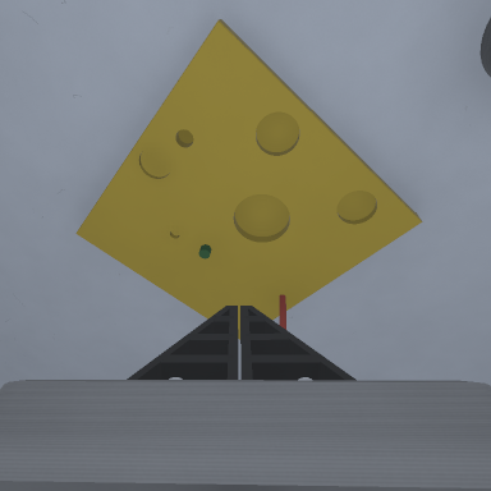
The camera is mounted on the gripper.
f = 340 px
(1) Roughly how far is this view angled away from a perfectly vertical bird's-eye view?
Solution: 36 degrees
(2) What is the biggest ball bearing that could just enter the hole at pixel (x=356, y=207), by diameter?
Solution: 1 inch
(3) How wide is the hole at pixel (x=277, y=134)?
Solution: 1 inch
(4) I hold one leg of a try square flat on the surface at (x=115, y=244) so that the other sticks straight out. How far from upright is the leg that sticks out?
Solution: 0 degrees
